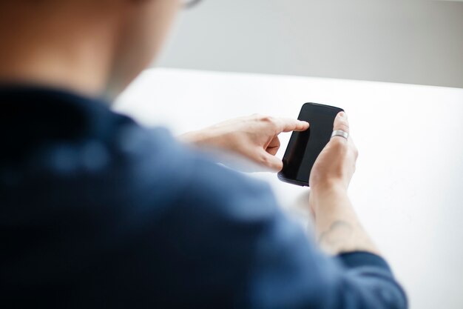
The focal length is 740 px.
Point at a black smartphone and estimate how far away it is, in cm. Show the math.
Position in the image: (308, 143)
Endpoints: (289, 182), (325, 105)
Apparent size = √((325 - 289)² + (182 - 105)²) = 85 px
True size ≈ 12.3 cm
Depth = focal length · true size / apparent size = 740 · 12.3 / 85 = 107.1 cm
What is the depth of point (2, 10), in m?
0.621
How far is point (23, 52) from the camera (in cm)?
62.9
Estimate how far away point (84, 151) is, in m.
0.621
